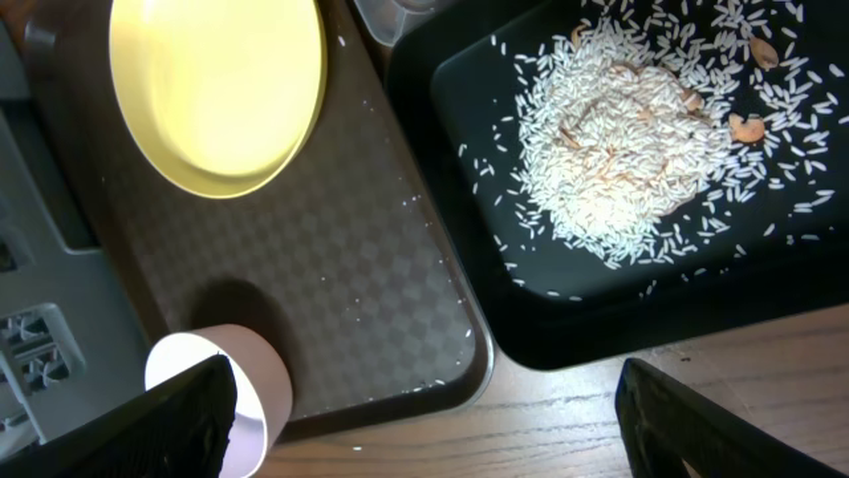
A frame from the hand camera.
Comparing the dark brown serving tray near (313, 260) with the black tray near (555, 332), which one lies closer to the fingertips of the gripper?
The black tray.
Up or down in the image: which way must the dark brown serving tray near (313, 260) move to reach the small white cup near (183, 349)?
Down.
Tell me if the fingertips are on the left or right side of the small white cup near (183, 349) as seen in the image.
Right.
